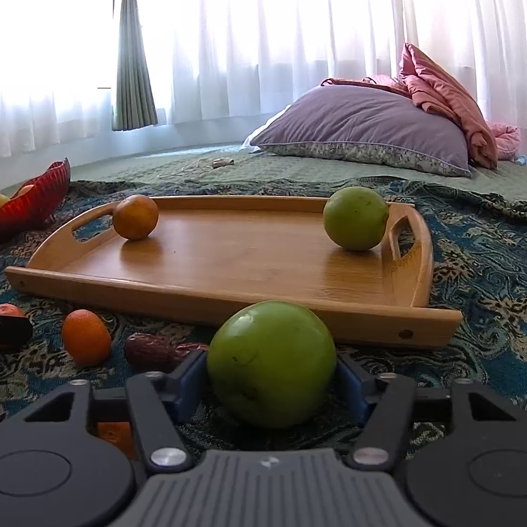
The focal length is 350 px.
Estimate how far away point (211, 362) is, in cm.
12.2
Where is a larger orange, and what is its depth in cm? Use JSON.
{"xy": [85, 335], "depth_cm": 17.5}
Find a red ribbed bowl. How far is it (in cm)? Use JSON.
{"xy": [26, 211], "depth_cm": 42.0}
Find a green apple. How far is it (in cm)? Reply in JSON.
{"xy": [271, 356], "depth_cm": 11.4}
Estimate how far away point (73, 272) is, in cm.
29.2
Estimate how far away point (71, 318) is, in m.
0.179
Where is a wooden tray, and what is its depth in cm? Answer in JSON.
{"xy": [217, 256], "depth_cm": 30.5}
